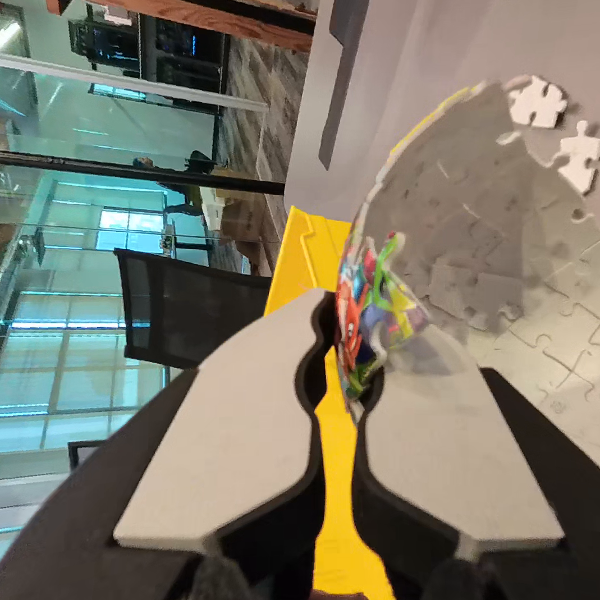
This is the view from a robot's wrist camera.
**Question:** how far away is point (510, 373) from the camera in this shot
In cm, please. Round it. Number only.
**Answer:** 18

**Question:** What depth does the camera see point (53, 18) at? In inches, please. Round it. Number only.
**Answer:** 207

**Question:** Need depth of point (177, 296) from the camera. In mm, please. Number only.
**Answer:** 1262

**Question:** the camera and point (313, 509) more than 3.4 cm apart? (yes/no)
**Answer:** yes

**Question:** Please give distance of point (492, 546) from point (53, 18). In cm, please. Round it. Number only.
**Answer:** 653

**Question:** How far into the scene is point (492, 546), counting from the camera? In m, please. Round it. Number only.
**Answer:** 0.06

